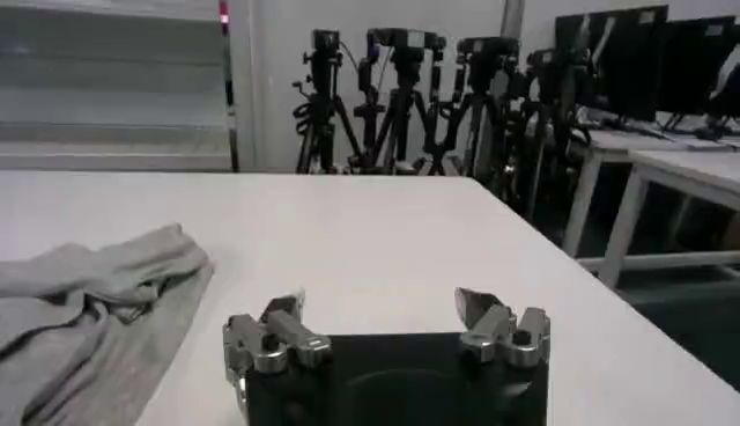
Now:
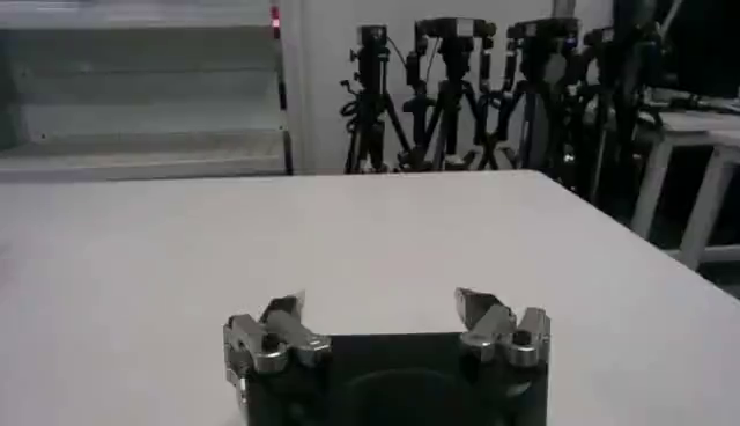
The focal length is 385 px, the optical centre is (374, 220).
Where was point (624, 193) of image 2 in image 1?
[560, 203]
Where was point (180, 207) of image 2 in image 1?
[110, 201]
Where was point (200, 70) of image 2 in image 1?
[145, 61]
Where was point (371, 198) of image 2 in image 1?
[311, 198]
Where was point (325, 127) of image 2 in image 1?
[277, 128]
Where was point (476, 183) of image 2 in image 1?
[415, 188]
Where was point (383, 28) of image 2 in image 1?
[335, 33]
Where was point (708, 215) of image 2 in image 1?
[628, 226]
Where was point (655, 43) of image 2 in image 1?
[586, 67]
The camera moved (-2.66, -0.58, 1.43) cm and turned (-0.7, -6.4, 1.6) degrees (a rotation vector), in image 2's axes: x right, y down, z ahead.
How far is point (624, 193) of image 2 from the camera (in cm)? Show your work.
Match in image 1: (560, 203)
Lens distortion: small
With the camera's turn undone = (560, 203) rotated by (0.7, 6.4, -1.6) degrees = (616, 191)
Shift in x = 616 − 624 = -8 px, too small to triangulate
Depth ≈ 128.4 cm
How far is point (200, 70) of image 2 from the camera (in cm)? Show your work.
Match in image 1: (145, 61)
Lens distortion: small
With the camera's turn undone = (145, 61) rotated by (0.7, 6.4, -1.6) degrees = (195, 70)
Shift in x = 195 − 200 = -5 px, too small to triangulate
Depth ≈ 129.2 cm
